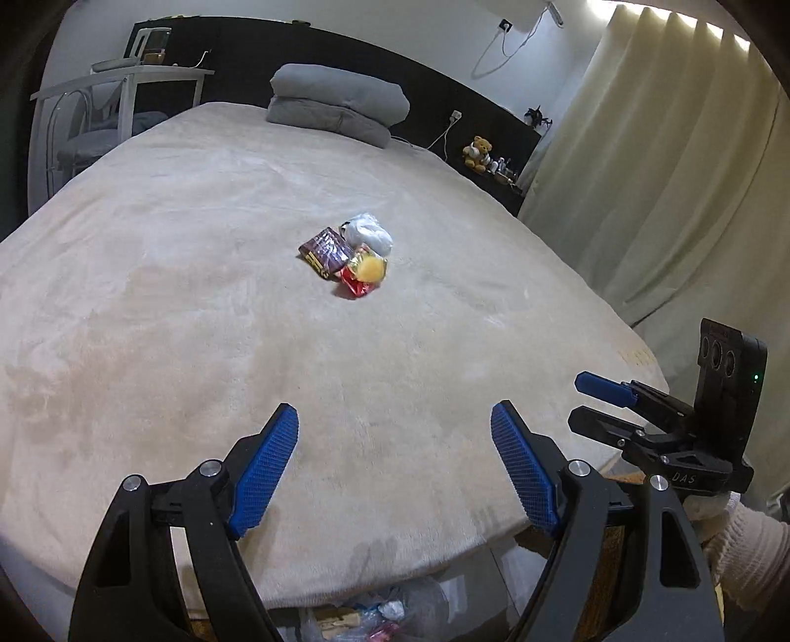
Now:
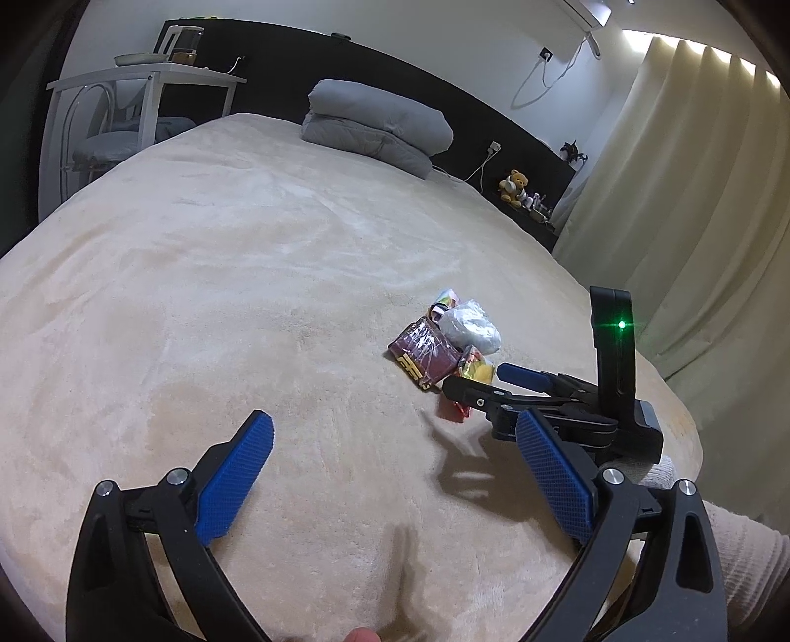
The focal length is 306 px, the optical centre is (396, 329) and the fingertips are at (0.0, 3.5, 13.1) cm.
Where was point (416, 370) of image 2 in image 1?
[318, 263]
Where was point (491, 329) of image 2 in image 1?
[381, 232]
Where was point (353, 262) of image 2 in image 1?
[285, 203]
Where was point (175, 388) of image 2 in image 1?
[147, 268]
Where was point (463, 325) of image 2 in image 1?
[357, 230]
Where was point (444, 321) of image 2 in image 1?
[347, 232]
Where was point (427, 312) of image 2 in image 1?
[338, 230]
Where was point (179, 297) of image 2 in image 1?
[154, 228]
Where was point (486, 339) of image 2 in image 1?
[376, 239]
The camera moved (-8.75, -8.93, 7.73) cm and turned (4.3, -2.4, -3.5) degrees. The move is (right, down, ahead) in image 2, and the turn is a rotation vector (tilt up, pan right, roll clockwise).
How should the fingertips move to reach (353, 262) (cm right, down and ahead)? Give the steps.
Match in image 1: (285, 203)
Lens distortion: too large to triangulate
Depth ≈ 35.9 cm
Right of the camera ≈ -5.2 cm
Down from the camera ≈ -8.1 cm
Offset = (right, down, depth) - fingertips = (-5.2, -8.1, 35.9) - (0.0, 3.5, 13.1) = (-5.2, -11.6, 22.8) cm
Is that point where the fingertips would close? no
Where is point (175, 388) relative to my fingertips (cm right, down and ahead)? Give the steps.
Match in image 1: (147, 268)
Lens distortion: too large to triangulate
Depth ≈ 14.3 cm
Right of the camera ≈ -13.0 cm
Down from the camera ≈ 3.5 cm
Offset = (right, down, depth) - fingertips = (-13.0, 3.5, 14.3) - (0.0, 3.5, 13.1) = (-13.0, 0.0, 1.2) cm
Is that point where the fingertips would close? no
